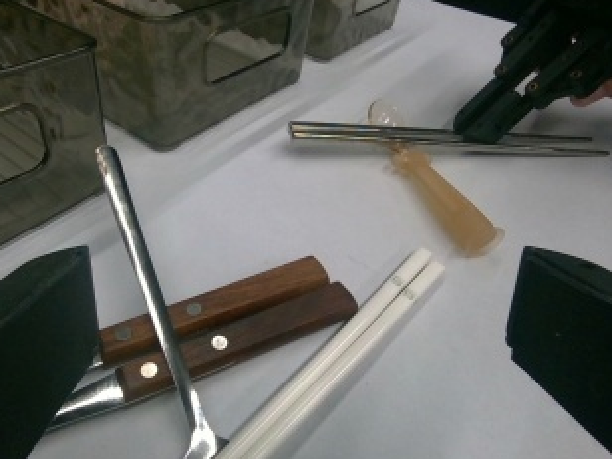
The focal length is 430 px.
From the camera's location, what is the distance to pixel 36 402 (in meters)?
0.06

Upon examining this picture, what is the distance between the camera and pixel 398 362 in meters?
0.17

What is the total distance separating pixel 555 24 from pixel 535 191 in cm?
10.7

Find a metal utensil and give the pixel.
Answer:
(144, 283)

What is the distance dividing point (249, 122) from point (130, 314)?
16.5cm

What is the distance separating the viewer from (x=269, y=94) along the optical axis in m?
0.32

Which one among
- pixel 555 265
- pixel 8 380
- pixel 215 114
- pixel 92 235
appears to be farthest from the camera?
pixel 215 114

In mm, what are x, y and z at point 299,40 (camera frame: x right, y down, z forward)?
(-6, -136, 311)

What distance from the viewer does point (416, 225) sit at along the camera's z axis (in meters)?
0.24

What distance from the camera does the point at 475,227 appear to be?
0.23 metres

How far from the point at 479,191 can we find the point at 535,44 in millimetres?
107

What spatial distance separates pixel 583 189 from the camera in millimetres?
296

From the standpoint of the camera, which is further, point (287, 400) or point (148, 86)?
point (148, 86)

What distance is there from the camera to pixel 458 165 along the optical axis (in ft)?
0.95

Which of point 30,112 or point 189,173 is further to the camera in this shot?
point 189,173

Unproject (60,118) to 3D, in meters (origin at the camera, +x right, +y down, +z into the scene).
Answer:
(-0.103, -0.047, 0.171)

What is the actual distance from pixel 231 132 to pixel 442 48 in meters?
0.28

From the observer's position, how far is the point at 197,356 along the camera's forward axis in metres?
0.15
